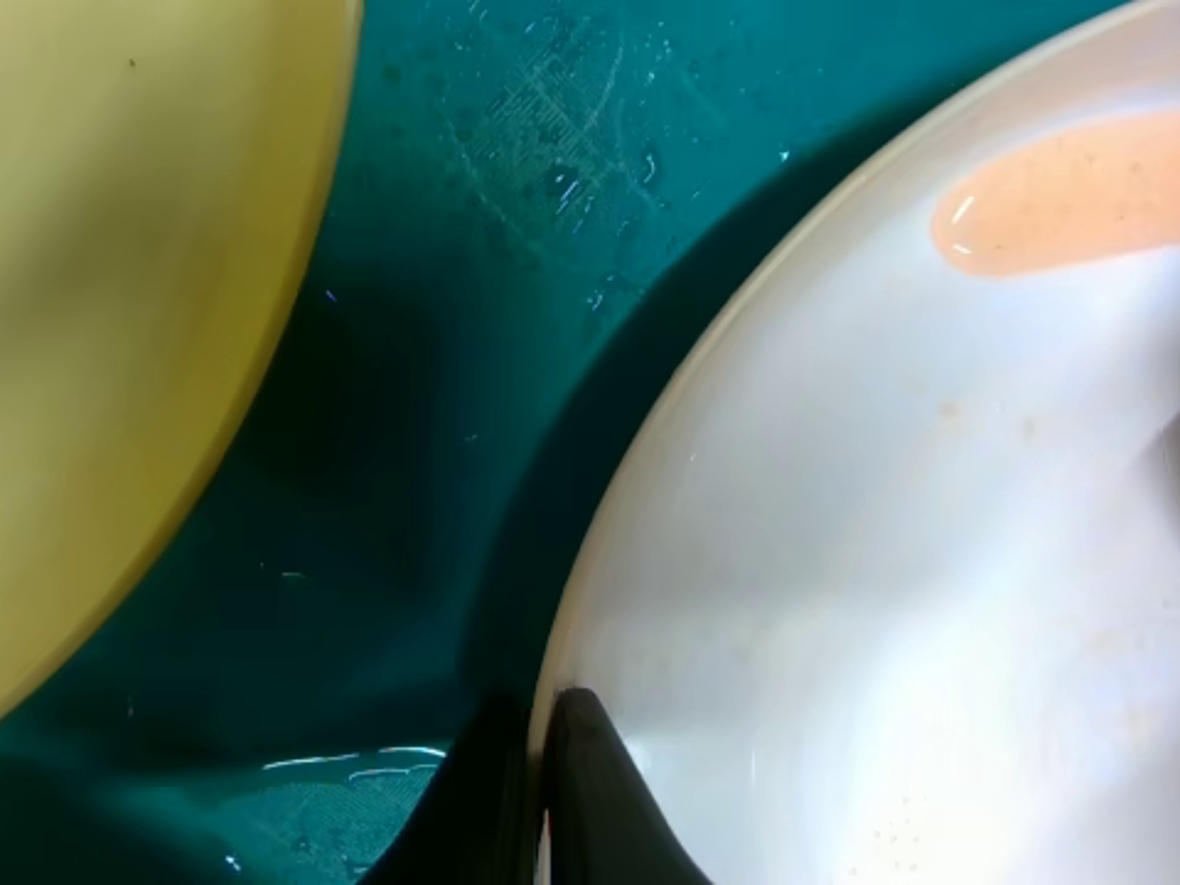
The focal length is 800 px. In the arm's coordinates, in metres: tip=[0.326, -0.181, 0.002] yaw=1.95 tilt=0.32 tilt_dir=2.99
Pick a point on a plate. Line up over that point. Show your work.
Plate: pixel (896, 615)
Spot straight below the gripper: (525, 715)
Error right in the image ≈ 0.049 m
Error up in the image ≈ 0.010 m
Image right, in the arm's axes = (cos(yaw), sin(yaw)) = (cos(1.95), sin(1.95)) = (-0.370, 0.929)
Image up, in the arm's axes = (-sin(yaw), cos(yaw)) = (-0.929, -0.370)
Move = error right × image right + error up × image up = 0.049 × (-0.370, 0.929) + 0.010 × (-0.929, -0.370) = (-0.027, 0.042) m
New position = tip + move = (0.326, -0.181) + (-0.027, 0.042) = (0.299, -0.139) m
Distance to move = √((-0.027)² + 0.042²) = 0.050 m
Already lined up (within 0.02 m)? 0.050 ≥ 0.02, so no
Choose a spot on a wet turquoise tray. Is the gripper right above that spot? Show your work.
Wet turquoise tray: pixel (596, 146)
Spot straight below the gripper: (525, 715)
Error right in the image ≈ 0.008 m
Error up in the image ≈ 0.068 m
Image right, in the arm's axes = (cos(yaw), sin(yaw)) = (cos(1.95), sin(1.95)) = (-0.370, 0.929)
Image up, in the arm's axes = (-sin(yaw), cos(yaw)) = (-0.929, -0.370)
Move = error right × image right + error up × image up = 0.008 × (-0.370, 0.929) + 0.068 × (-0.929, -0.370) = (-0.066, -0.018) m
New position = tip + move = (0.326, -0.181) + (-0.066, -0.018) = (0.260, -0.199) m
Distance to move = √((-0.066)² + (-0.018)²) = 0.068 m
Lined up (within 0.02 m)? 0.068 ≥ 0.02, so no
